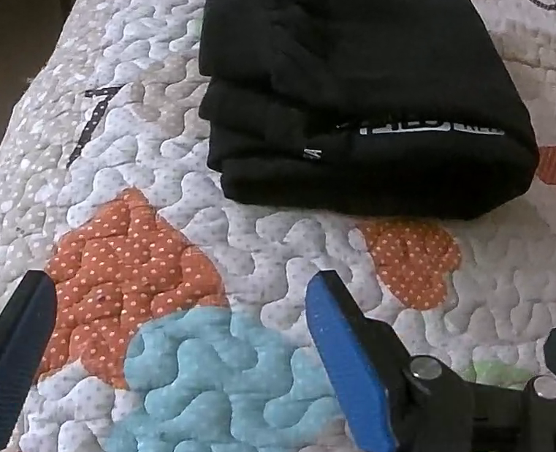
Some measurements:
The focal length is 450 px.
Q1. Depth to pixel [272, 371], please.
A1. approx. 18.0 cm

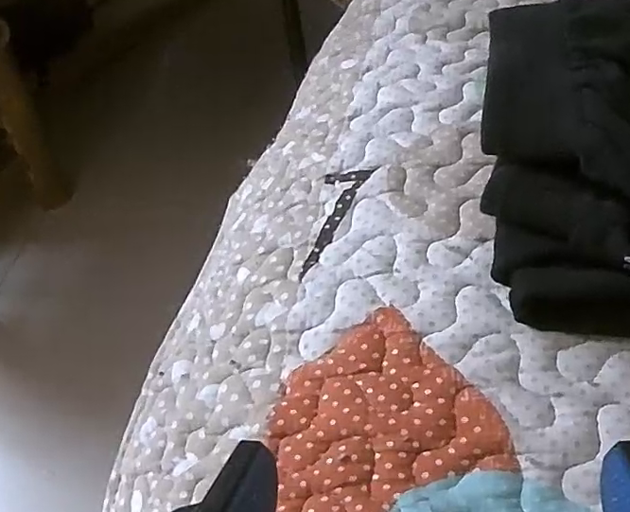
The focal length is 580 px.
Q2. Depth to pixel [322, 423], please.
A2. approx. 18.9 cm

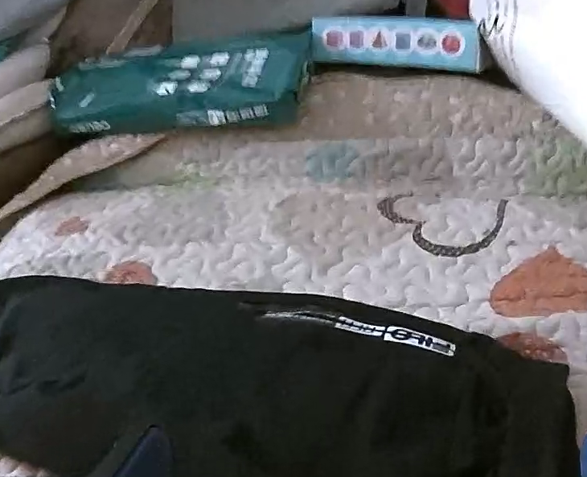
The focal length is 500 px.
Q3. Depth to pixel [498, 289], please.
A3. approx. 35.0 cm

